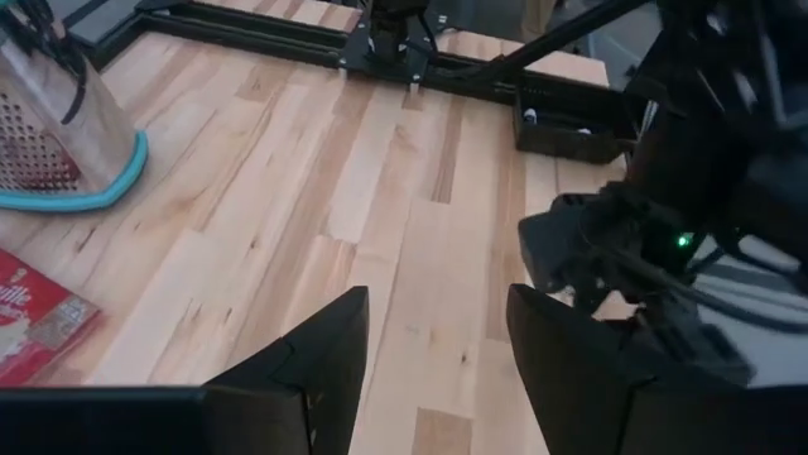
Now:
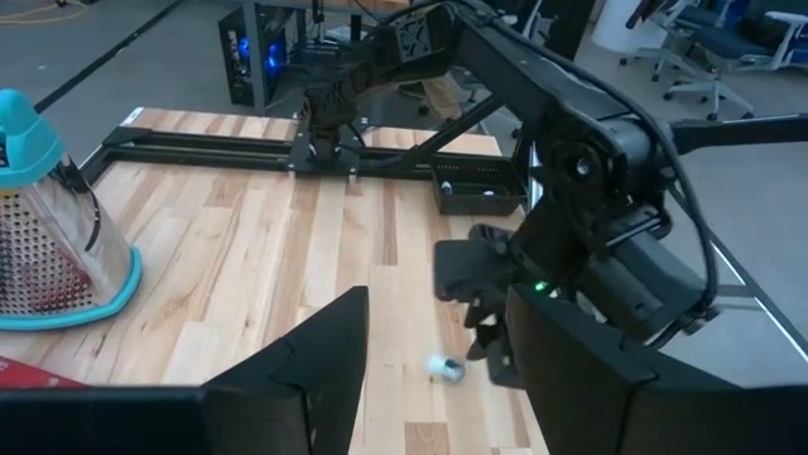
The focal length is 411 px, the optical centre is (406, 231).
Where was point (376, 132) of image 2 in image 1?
[455, 36]
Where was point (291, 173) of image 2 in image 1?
[341, 71]
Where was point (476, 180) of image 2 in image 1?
[571, 112]
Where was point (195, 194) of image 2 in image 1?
[227, 80]
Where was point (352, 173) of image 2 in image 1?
[415, 81]
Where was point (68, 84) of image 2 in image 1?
out of view
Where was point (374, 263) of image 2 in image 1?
[420, 196]
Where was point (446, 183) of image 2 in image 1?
[531, 111]
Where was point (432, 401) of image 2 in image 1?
[459, 387]
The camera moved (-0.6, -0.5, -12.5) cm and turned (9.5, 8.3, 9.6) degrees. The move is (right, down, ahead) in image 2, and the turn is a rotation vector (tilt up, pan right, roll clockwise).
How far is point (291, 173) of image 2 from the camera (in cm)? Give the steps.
Match in image 1: (341, 71)
Lens distortion: small
With the camera's turn undone = (341, 71) rotated by (-9.5, -8.3, -9.6) degrees = (263, 158)
Shift in x = 263 - 291 = -28 px
Pixels from centre = 263 - 406 = -143 px
Depth = (focal length · move right - pixels from centre · move ahead) / shift = (411 · (-0.6) - (-143) · (-12.5)) / (-28) = (-246.6 - 1787.5) / (-28) = -2034.1 / (-28) = 72.6 cm
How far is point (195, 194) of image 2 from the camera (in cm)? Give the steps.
Match in image 1: (227, 80)
Lens distortion: small
With the camera's turn undone = (227, 80) rotated by (-9.5, -8.3, -9.6) degrees = (142, 182)
Shift in x = 142 - 195 = -53 px
Pixels from centre = 142 - 406 = -264 px
Depth = (focal length · move right - pixels from centre · move ahead) / shift = (411 · (-0.6) - (-264) · (-12.5)) / (-53) = (-246.6 - 3300) / (-53) = -3546.6 / (-53) = 66.9 cm
